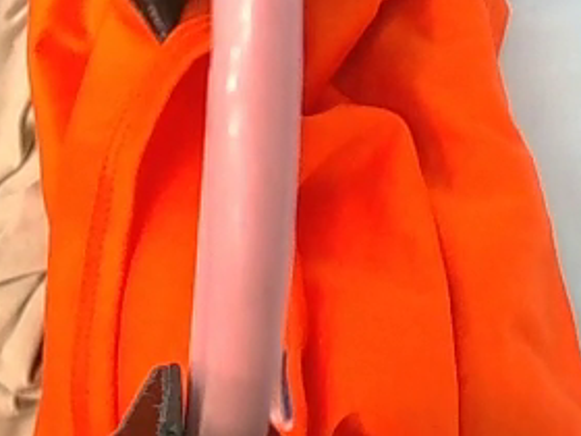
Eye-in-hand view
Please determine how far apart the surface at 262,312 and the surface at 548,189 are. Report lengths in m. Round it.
0.28 m
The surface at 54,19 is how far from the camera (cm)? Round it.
31 cm
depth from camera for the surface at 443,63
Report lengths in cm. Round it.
29 cm
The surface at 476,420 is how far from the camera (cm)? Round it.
24 cm
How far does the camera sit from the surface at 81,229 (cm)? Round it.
27 cm
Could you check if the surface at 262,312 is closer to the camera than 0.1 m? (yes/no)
Yes
